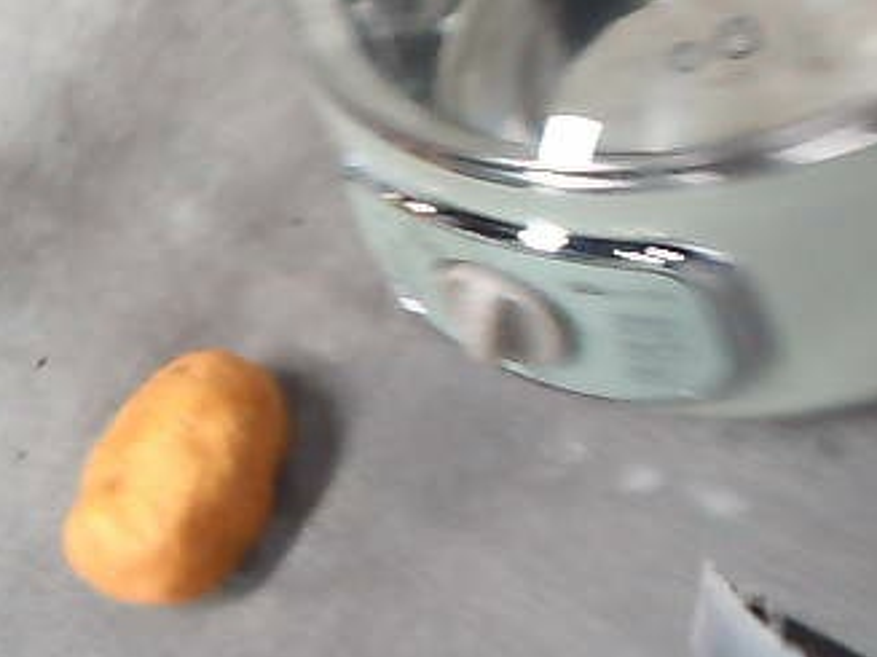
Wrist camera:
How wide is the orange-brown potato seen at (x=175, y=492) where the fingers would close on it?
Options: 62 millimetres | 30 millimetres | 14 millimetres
62 millimetres
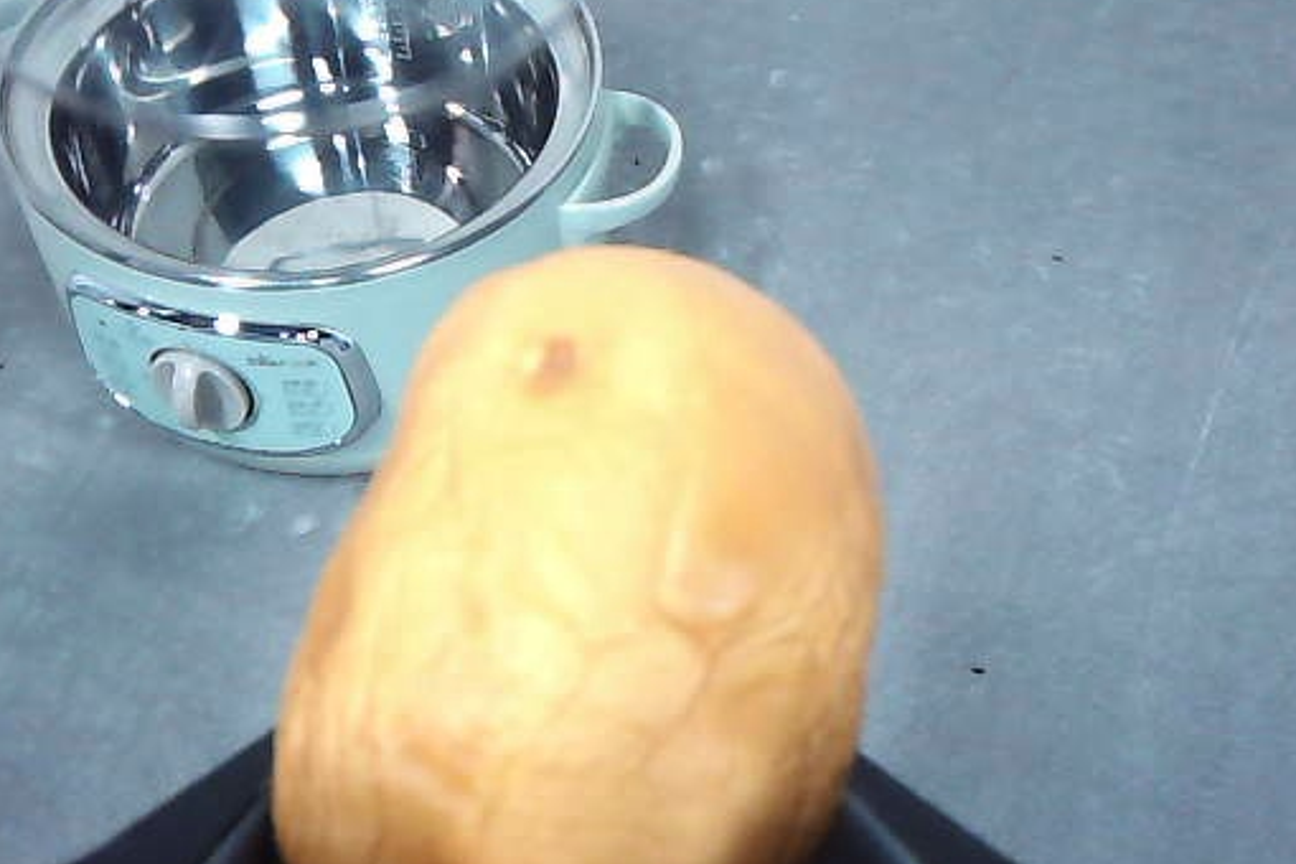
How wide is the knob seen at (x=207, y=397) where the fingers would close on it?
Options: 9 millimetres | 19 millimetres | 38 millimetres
38 millimetres
